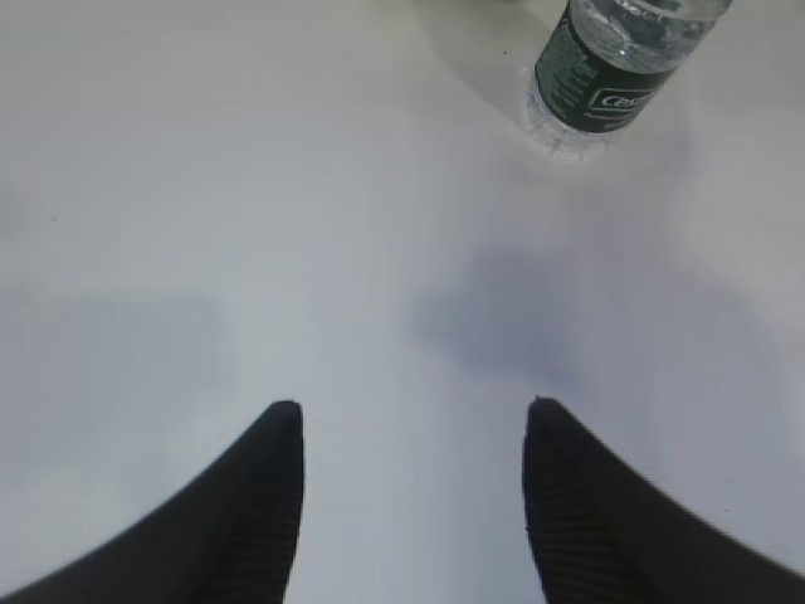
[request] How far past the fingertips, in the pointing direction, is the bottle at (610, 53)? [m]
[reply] 0.187 meters
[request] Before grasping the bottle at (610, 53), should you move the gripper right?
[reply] yes
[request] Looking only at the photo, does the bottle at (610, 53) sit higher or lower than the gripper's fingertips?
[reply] higher
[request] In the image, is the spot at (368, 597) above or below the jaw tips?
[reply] below
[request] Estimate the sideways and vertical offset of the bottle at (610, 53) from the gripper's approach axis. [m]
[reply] right: 0.086 meters; up: 0.068 meters
